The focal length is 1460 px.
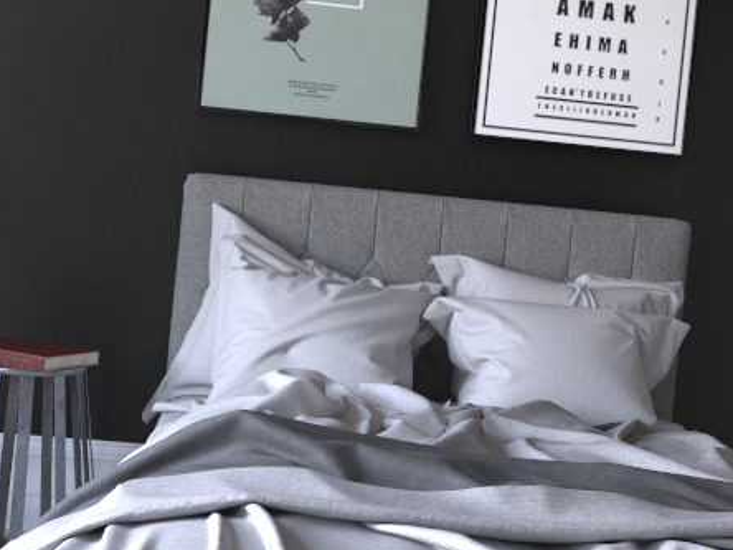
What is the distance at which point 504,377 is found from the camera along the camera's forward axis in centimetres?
452

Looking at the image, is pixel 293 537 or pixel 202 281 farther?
pixel 202 281

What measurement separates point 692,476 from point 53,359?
6.70 feet

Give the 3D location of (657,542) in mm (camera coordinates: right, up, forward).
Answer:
(579, -531, 2914)

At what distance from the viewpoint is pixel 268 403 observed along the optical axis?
359 cm

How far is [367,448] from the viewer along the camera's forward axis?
3.15 metres

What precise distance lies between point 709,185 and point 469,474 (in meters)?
2.53

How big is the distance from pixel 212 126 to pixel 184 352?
83 cm

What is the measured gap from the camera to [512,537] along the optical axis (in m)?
2.88

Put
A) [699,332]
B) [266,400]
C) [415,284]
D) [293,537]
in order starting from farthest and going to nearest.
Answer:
[699,332] > [415,284] > [266,400] > [293,537]

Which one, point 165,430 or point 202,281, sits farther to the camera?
point 202,281

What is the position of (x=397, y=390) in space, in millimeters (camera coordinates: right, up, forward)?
(86, -318, 4065)

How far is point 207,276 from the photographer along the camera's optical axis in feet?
16.6

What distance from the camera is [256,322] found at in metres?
4.55

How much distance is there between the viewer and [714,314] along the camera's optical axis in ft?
17.5

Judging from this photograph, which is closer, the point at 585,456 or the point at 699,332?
the point at 585,456

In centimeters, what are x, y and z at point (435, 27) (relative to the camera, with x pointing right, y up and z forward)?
(25, 89, 520)

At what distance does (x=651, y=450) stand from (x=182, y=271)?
5.98 ft

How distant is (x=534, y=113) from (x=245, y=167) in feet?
3.43

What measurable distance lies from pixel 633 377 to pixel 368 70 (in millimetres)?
1443

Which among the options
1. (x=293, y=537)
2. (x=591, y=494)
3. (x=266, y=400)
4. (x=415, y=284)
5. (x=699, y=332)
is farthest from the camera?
(x=699, y=332)

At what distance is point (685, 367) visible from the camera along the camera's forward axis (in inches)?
211

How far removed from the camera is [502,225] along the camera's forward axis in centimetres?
510
